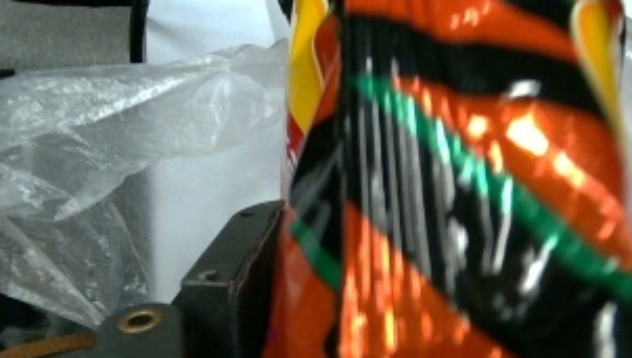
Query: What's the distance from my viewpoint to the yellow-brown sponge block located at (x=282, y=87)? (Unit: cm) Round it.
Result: The camera can't see the yellow-brown sponge block from here.
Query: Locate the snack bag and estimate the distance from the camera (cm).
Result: (x=461, y=264), 6 centimetres
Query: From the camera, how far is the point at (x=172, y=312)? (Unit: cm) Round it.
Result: 7 centimetres
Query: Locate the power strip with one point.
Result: I don't see any power strip in this image.
